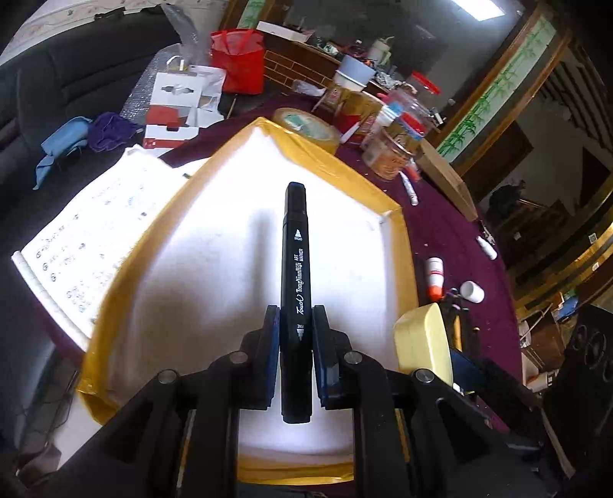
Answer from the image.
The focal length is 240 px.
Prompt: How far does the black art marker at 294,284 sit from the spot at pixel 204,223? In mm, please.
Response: 106 mm.

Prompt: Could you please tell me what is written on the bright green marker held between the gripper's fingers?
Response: The marker in the gripper is black, not green.

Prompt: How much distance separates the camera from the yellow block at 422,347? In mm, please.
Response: 89 mm.

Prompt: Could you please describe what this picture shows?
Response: A black gripper holds a marker over a shallow white box edged with tape, on a cluttered table with jars, papers and other items around it.

